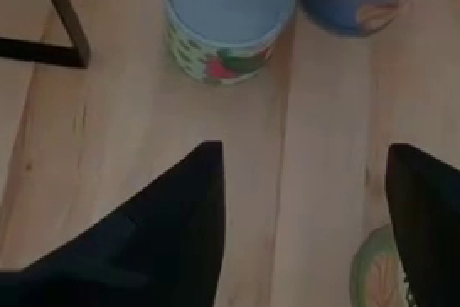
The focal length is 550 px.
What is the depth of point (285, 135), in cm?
30.0
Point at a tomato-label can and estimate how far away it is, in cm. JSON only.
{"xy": [230, 2], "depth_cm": 26.5}
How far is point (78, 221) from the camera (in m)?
0.27
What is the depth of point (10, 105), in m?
0.28
